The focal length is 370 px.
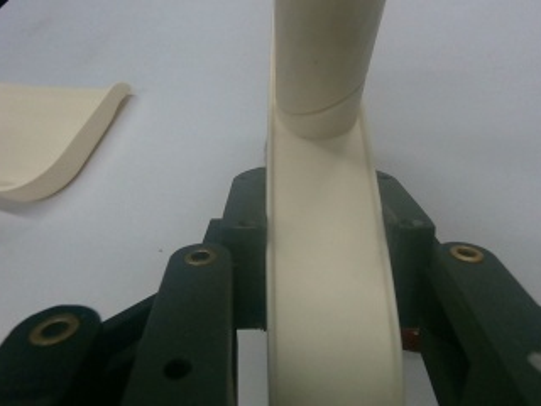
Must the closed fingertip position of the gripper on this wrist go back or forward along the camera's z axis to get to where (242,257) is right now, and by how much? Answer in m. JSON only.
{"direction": "back", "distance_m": 0.032}

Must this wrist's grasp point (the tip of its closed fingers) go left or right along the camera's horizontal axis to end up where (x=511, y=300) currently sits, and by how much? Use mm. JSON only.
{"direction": "right", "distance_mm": 26}

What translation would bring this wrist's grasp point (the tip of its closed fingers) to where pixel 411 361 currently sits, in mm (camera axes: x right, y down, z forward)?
(34, 46, 9)

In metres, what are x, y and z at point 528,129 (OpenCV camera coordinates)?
(0.123, -0.035, 0.168)

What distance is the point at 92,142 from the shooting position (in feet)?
0.803

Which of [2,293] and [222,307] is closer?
[222,307]

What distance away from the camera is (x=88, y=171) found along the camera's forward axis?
0.791ft

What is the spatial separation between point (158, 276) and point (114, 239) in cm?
4.0

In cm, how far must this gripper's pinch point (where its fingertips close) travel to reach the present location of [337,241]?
3.2

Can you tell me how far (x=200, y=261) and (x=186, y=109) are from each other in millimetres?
191

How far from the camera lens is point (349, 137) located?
0.093 metres

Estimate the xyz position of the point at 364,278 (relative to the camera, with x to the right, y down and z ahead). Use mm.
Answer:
(19, 16, 75)

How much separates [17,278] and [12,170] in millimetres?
91

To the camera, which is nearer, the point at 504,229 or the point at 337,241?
the point at 337,241

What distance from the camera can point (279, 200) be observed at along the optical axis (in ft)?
0.284

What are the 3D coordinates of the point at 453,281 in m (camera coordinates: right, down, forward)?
(0.033, 0.014, 0.064)

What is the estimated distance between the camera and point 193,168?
0.216 metres

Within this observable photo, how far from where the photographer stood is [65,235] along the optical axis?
21.7 centimetres

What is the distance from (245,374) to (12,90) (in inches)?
12.37

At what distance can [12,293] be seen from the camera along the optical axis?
8.11 inches

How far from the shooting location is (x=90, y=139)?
0.242 m

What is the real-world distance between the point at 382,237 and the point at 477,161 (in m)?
0.117

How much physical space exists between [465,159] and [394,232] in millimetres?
115

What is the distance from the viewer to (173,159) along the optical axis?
0.225 metres

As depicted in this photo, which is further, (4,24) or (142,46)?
(4,24)

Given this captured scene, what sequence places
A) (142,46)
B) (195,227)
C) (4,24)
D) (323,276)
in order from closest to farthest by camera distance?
(323,276)
(195,227)
(142,46)
(4,24)

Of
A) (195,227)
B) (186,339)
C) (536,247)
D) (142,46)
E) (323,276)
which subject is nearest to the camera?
(186,339)
